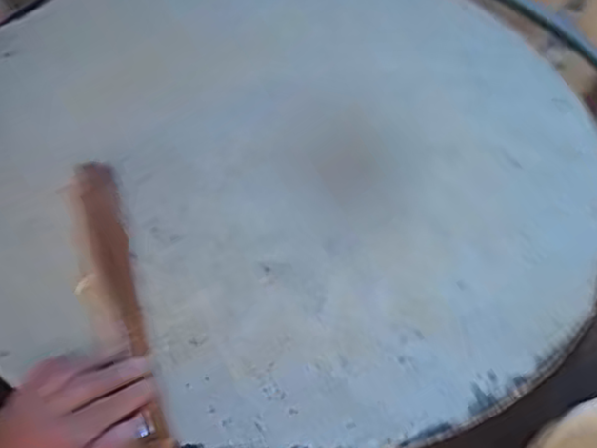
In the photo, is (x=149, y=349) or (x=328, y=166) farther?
(x=328, y=166)

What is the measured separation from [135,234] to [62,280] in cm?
7.2

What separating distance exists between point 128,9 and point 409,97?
32.1cm

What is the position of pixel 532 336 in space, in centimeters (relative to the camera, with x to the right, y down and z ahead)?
(18.5, 9.0, 58.0)

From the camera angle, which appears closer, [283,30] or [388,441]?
[388,441]

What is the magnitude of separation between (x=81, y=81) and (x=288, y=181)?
0.806 ft

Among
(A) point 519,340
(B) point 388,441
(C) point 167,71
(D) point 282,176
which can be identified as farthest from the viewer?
(C) point 167,71

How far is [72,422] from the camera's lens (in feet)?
1.526

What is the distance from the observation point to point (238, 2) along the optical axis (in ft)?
2.657

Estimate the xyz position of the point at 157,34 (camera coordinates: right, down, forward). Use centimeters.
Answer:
(-15.1, -20.0, 78.4)

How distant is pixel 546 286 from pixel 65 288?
0.393m

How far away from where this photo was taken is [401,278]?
610 mm

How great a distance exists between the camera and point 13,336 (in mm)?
543

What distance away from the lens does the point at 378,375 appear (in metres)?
0.551

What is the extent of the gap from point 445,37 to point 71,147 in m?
0.401

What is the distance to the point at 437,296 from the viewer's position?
0.600m

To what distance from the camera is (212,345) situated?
55.5 cm

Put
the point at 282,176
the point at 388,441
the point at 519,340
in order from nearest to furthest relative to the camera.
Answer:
the point at 388,441
the point at 519,340
the point at 282,176

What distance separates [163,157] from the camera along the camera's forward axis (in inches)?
26.52

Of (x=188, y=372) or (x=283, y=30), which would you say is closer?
(x=188, y=372)

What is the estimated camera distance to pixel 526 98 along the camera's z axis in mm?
743

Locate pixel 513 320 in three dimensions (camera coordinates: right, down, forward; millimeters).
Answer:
(173, 79, 591)

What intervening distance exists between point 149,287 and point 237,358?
94mm
